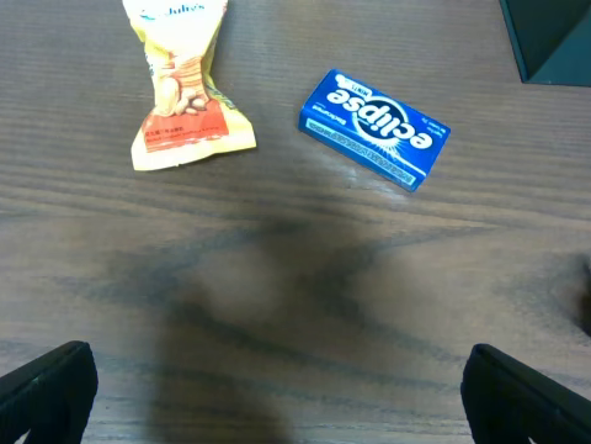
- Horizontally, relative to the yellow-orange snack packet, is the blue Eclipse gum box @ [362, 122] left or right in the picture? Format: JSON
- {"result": "right"}
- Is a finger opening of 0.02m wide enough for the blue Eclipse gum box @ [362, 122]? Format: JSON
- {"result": false}
